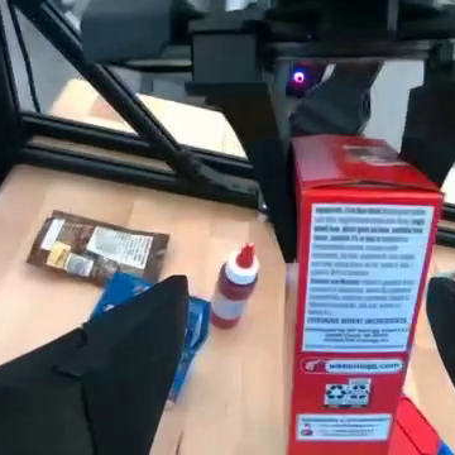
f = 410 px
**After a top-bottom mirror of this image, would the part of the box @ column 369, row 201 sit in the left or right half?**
right

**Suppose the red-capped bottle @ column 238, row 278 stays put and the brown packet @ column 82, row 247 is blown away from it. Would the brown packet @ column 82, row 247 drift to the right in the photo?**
no

